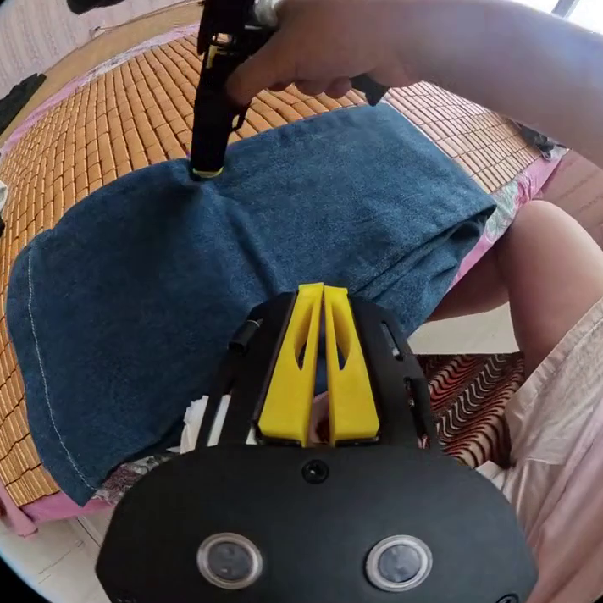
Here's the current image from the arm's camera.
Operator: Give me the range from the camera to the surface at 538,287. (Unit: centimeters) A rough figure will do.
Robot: Roughly 24 centimeters
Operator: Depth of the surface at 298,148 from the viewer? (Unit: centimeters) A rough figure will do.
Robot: Roughly 25 centimeters
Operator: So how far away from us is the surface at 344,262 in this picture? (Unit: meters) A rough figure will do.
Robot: Roughly 0.22 meters
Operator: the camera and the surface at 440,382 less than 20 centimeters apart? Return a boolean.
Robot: False
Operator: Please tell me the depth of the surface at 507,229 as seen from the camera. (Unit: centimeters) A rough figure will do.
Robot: Roughly 33 centimeters
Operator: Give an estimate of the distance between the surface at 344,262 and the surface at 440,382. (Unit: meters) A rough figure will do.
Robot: Roughly 0.33 meters
